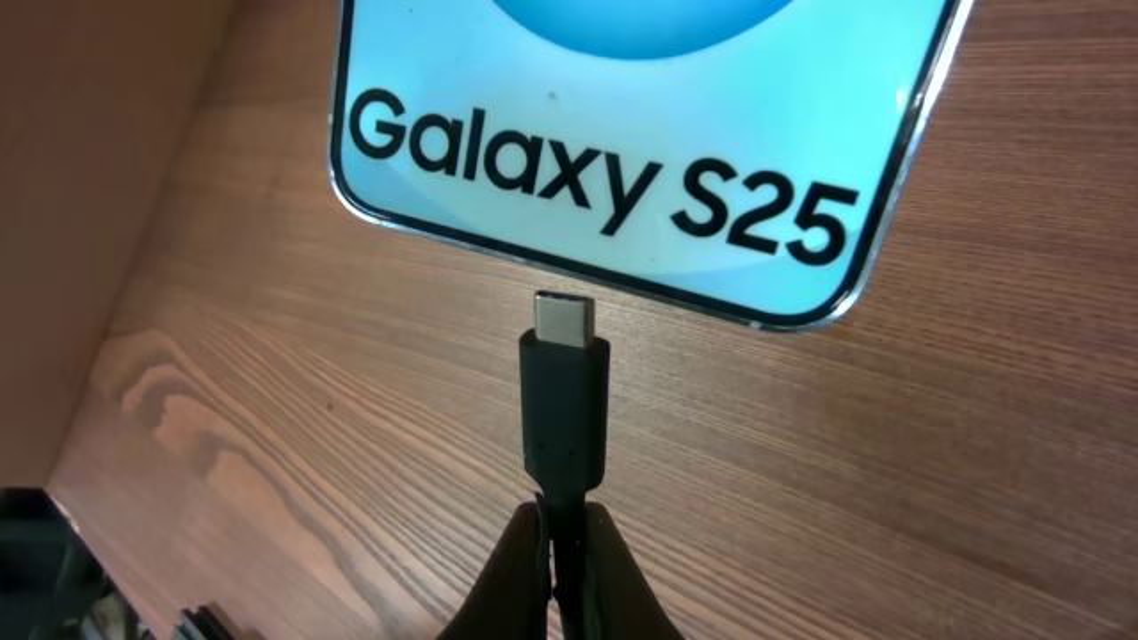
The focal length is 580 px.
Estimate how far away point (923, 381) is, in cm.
25.6
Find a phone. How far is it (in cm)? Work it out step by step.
Location: (653, 144)
Endpoints: (329, 165), (909, 165)
Size in pixels = 909 − 329 = 580 px
Real size ≈ 7.0 cm
Depth = focal length × real size ÷ size in pixels = 580 × 7.0 ÷ 580 = 7.0 cm
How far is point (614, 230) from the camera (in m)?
0.07
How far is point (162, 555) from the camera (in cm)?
53.9
